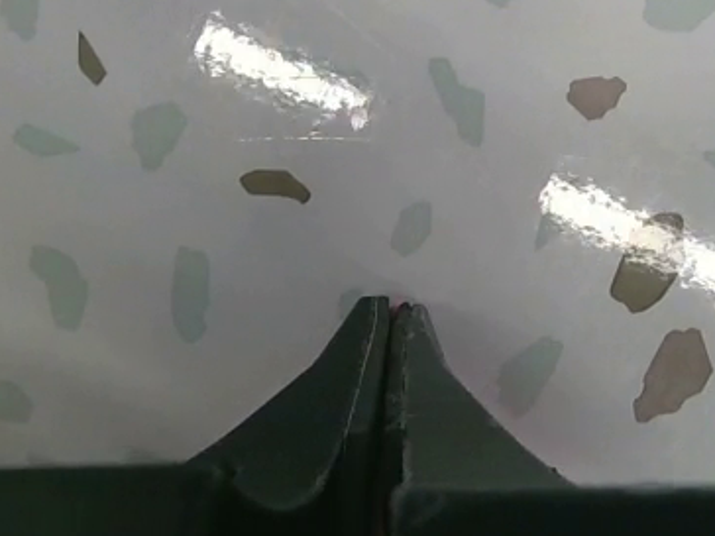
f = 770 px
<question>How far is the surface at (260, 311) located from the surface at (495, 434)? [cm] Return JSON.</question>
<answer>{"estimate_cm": 8.1}</answer>
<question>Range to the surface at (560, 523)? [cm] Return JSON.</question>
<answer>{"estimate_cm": 3.3}</answer>
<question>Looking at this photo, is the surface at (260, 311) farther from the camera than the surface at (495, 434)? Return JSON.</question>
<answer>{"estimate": true}</answer>
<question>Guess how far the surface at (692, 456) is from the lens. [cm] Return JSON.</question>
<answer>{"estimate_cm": 14.9}</answer>
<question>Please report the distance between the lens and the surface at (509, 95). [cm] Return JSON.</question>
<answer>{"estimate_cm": 14.4}</answer>
